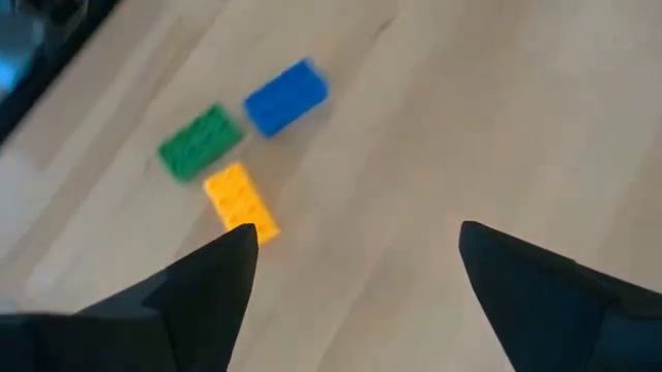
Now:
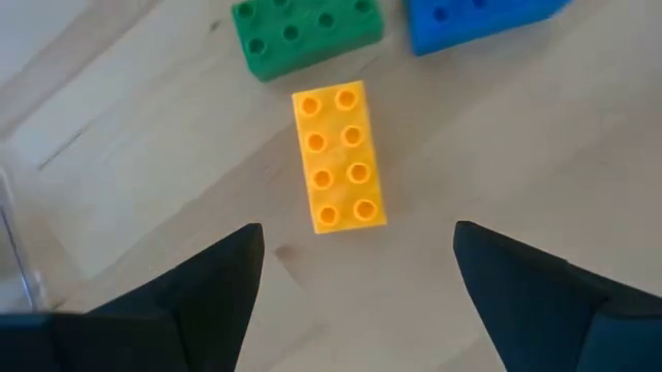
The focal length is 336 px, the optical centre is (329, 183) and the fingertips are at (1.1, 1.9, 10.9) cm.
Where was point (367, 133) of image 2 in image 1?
[250, 187]
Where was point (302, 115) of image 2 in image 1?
[211, 191]
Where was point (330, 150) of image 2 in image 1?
[233, 203]
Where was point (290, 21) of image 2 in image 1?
[189, 145]
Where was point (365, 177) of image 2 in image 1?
[257, 210]
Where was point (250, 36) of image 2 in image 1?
[169, 161]
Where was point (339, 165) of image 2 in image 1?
[240, 209]
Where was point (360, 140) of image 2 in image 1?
[247, 192]
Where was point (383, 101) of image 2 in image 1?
[256, 168]
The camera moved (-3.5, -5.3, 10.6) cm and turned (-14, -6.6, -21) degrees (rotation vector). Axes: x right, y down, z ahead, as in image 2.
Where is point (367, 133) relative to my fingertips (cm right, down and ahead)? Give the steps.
In image 1: (250, 187)
Lens distortion: small
With the camera's turn undone = (250, 187) rotated by (14, 6.6, 21) degrees = (306, 84)
Shift in x = 306 − 367 = -61 px
Pixels from centre = 306 − 329 = -23 px
Depth = (focal length × move right − pixels from centre × move ahead) ÷ shift = (336 × (-3.5) − (-23) × 10.6) ÷ (-61) = (-1176 − (-243.8)) ÷ (-61) = -932.2 ÷ (-61) = 15.3 cm
Right of the camera = (x − centre x) × depth ÷ focal length = (367 − 329) × 15.3 ÷ 336 = 1.7 cm
Down from the camera = (y − centre y) × depth ÷ focal length = (133 − 183) × 15.3 ÷ 336 = -2.3 cm
Offset = (right, down, depth) − fingertips = (1.7, -2.3, 15.3) − (1.1, 1.9, 10.9) = (0.6, -4.2, 4.4) cm
Is that point where the fingertips would close? no
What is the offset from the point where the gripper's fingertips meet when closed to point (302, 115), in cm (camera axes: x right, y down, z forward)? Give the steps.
In image 1: (211, 191)
Lens distortion: small
With the camera's turn undone = (211, 191) rotated by (14, 6.6, 21) degrees = (269, 74)
Shift in y = 74 − 115 = -41 px
Pixels from centre = 74 − 183 = -109 px
Depth = (focal length × move down − pixels from centre × move ahead) ÷ shift = (336 × (-5.3) − (-109) × 10.6) ÷ (-41) = (-1780.8 − (-1155.4)) ÷ (-41) = -625.4 ÷ (-41) = 15.3 cm
Right of the camera = (x − centre x) × depth ÷ focal length = (302 − 329) × 15.3 ÷ 336 = -1.2 cm
Down from the camera = (y − centre y) × depth ÷ focal length = (115 − 183) × 15.3 ÷ 336 = -3.1 cm
Offset = (right, down, depth) − fingertips = (-1.2, -3.1, 15.3) − (1.1, 1.9, 10.9) = (-2.3, -5.0, 4.4) cm
Is that point where the fingertips would close? no
